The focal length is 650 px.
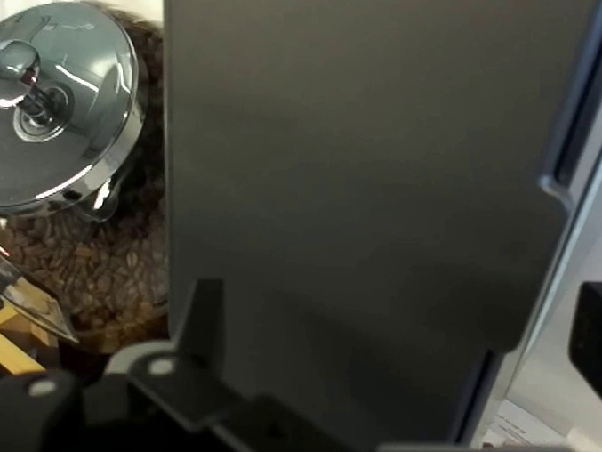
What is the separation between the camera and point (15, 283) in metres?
0.405

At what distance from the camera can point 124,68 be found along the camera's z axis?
1.139 ft

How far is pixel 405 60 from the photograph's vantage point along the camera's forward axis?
0.522ft

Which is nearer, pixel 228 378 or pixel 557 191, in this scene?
pixel 557 191

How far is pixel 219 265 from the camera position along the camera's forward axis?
0.235 metres

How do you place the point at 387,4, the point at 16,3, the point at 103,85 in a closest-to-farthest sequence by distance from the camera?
the point at 387,4 < the point at 103,85 < the point at 16,3

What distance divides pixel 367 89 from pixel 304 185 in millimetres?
38

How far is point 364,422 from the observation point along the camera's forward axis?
8.96 inches

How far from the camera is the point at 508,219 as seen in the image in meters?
0.161

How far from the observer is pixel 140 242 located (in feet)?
1.348

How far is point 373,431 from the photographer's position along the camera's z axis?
227 mm

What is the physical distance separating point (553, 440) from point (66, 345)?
1.116ft

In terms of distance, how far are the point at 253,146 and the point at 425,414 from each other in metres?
0.100

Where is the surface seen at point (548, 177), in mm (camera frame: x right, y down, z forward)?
(56, -11, 151)

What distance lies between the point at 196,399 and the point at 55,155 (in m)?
0.276

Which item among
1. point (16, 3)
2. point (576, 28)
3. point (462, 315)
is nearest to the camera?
point (576, 28)

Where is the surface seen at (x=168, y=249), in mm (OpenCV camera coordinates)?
(-51, 9, 249)

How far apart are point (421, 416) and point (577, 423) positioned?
281 mm

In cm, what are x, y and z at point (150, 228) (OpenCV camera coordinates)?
(-9.5, 0.1, 40.9)

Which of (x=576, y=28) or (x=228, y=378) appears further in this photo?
(x=228, y=378)

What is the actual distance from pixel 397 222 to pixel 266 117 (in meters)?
0.050

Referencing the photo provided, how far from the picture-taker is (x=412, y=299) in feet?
0.623
